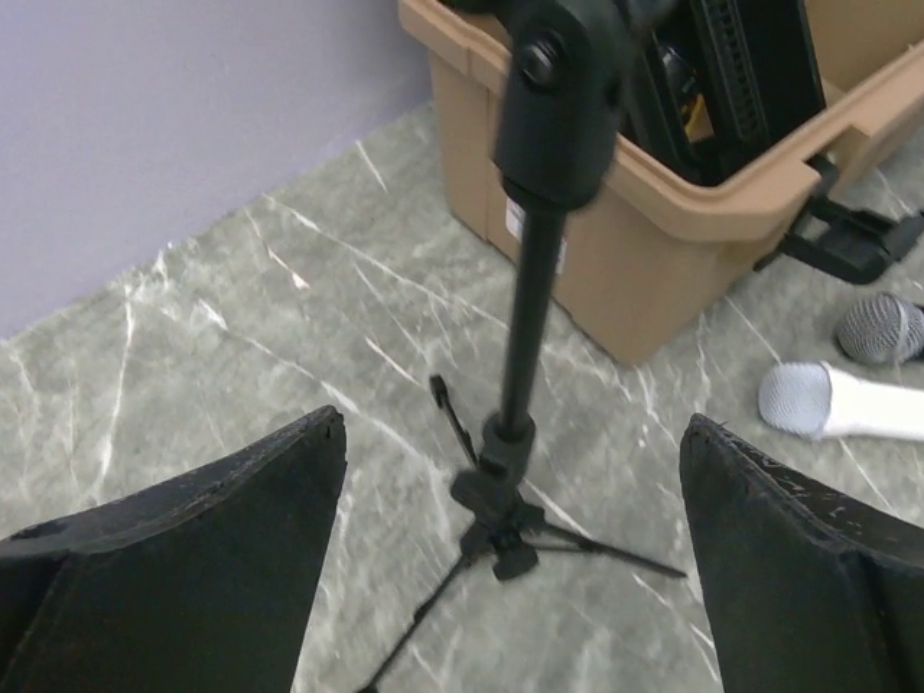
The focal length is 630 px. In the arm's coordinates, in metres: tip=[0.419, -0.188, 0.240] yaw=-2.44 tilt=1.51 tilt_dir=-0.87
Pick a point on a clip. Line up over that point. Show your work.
Clip: pixel (560, 100)
Where the gripper would land: (499, 627)
Offset right in the picture ≈ 0.005 m
Offset up in the picture ≈ 0.018 m
Picture right, in the arm's axes = (cos(yaw), sin(yaw)) = (cos(-2.44), sin(-2.44)) = (-0.764, -0.645)
Picture up, in the arm's axes = (-sin(yaw), cos(yaw)) = (0.645, -0.764)
Move = offset right × picture right + offset up × picture up = 0.005 × (-0.764, -0.645) + 0.018 × (0.645, -0.764) = (0.008, -0.017) m
Goal = tip + move = (0.419, -0.188) + (0.008, -0.017) = (0.427, -0.205) m
Distance to move = √(0.008² + (-0.017)²) = 0.019 m
Lined up before moving (within 0.02 m)? 0.019 < 0.02, so yes
